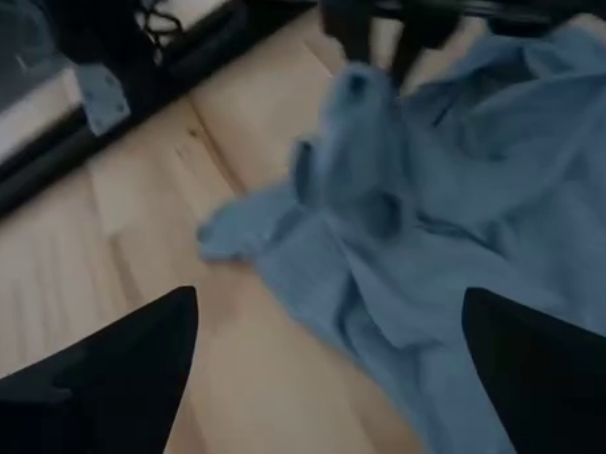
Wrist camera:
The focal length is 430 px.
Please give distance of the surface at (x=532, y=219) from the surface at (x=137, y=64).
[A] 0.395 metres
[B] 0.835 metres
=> A
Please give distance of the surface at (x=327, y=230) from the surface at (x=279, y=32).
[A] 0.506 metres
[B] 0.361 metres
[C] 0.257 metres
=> C
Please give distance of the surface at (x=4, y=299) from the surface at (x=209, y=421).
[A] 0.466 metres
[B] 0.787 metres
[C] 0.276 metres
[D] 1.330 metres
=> C
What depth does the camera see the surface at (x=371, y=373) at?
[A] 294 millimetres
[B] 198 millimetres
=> A
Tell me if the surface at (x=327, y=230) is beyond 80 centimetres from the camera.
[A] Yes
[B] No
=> B
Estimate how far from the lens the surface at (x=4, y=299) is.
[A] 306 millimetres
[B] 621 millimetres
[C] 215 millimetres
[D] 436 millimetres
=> D
